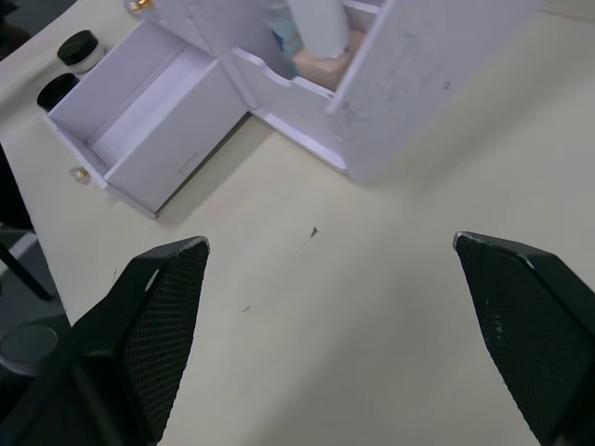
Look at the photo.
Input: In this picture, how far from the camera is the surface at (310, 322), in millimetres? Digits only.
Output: 200
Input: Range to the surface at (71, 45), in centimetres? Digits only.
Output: 45.8
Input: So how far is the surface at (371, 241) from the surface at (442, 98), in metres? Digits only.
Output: 0.104
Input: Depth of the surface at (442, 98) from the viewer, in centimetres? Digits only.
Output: 23.3
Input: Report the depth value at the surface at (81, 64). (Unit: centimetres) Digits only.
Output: 45.4
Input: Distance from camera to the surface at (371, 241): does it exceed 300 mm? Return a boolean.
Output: false
